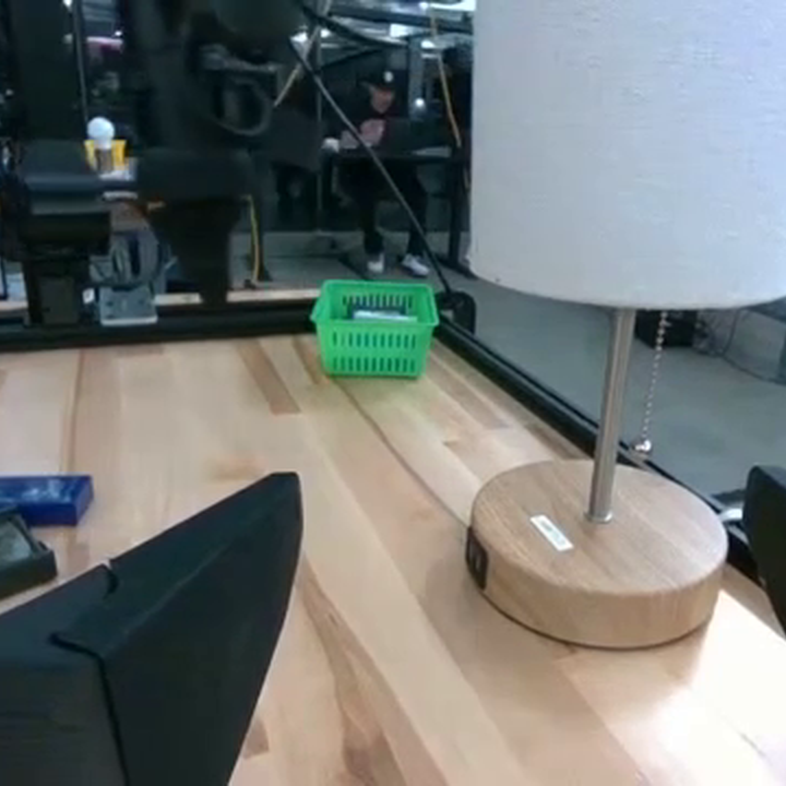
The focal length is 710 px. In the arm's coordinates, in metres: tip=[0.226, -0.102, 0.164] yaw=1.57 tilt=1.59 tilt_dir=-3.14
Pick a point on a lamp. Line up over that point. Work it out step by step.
Lamp: at (656, 101)
Going straight down, the gripper lands: below the image
Error right in the image ≈ 0.051 m
Error up in the image ≈ 0.174 m
Image right, in the arm's axes = (cos(yaw), sin(yaw)) = (cos(1.57), sin(1.57)) = (0.001, 1.000)
Image up, in the arm's axes = (-sin(yaw), cos(yaw)) = (-1.000, 0.001)
Move = error right × image right + error up × image up = 0.051 × (0.001, 1.000) + 0.174 × (-1.000, 0.001) = (-0.174, 0.051) m
Goal = tip + move = (0.226, -0.102) + (-0.174, 0.051) = (0.052, -0.051) m
Length of the move = √((-0.174)² + 0.051²) = 0.181 m
Lined up before the move (within 0.02 m)? 0.181 ≥ 0.02, so no
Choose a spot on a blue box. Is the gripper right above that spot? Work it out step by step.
Blue box: at (49, 498)
Going straight down, the gripper lands: below the image
Error right in the image ≈ -0.243 m
Error up in the image ≈ 0.258 m
Image right, in the arm's axes = (cos(yaw), sin(yaw)) = (cos(1.57), sin(1.57)) = (0.001, 1.000)
Image up, in the arm's axes = (-sin(yaw), cos(yaw)) = (-1.000, 0.001)
Move = error right × image right + error up × image up = -0.243 × (0.001, 1.000) + 0.258 × (-1.000, 0.001) = (-0.258, -0.243) m
Goal = tip + move = (0.226, -0.102) + (-0.258, -0.243) = (-0.032, -0.345) m
Length of the move = √((-0.258)² + (-0.243)²) = 0.354 m
Lined up (within 0.02 m)? 0.354 ≥ 0.02, so no
